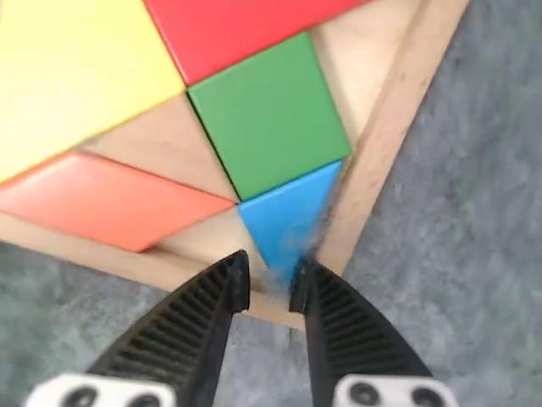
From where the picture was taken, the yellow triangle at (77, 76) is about 11.7 cm away.
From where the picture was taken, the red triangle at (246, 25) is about 11.0 cm away.
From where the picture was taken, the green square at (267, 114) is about 11.9 cm away.
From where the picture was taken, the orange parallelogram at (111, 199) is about 13.0 cm away.
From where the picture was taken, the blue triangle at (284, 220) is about 12.9 cm away.
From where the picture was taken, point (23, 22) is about 11.2 cm away.
